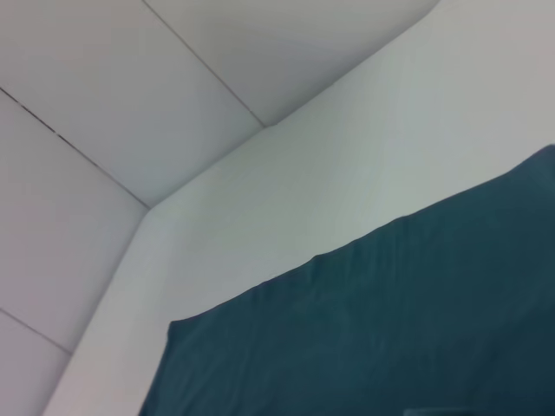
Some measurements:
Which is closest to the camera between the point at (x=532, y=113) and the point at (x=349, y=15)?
the point at (x=532, y=113)

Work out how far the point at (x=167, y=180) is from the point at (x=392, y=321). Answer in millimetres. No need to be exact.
810mm

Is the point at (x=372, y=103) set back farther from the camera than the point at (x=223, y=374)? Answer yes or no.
yes

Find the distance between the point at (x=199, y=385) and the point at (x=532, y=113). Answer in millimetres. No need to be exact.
452mm

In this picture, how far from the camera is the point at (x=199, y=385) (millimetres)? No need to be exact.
603mm

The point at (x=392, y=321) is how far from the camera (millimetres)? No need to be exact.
454mm

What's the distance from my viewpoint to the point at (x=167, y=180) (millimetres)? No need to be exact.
1167mm

